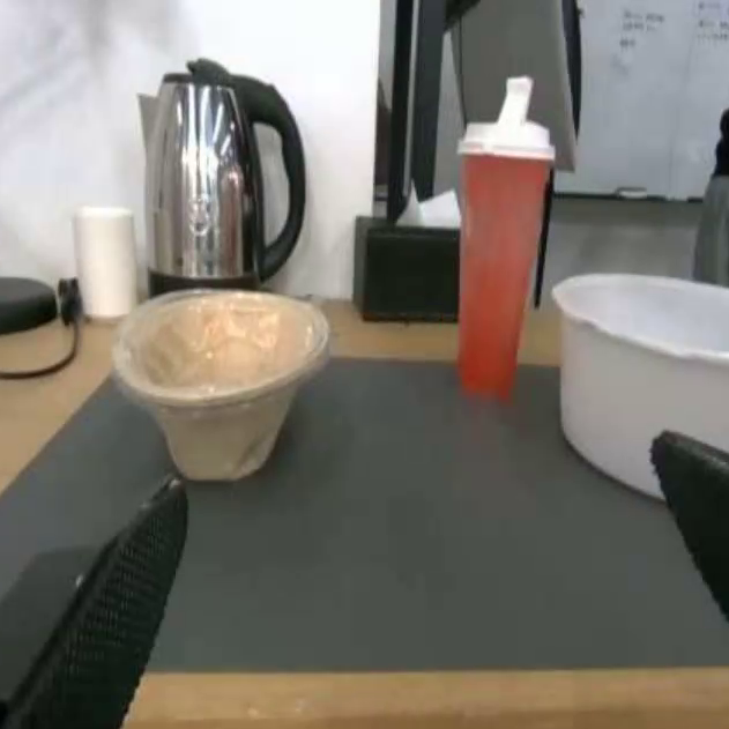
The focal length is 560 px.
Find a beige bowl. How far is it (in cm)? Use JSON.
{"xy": [217, 362], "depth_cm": 48.2}
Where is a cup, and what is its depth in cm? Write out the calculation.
Pixel: (506, 154)
Opposite edges: (461, 237), (539, 238)
Span in pixels = √((539 − 461)² + (238 − 237)²) = 78 px
True span ≈ 6.9 cm
Depth = focal length × true span ÷ span in pixels = 560 × 6.9 ÷ 78 = 49.5 cm
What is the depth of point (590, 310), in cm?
52.6
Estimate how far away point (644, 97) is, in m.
2.506
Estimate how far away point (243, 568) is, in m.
0.310
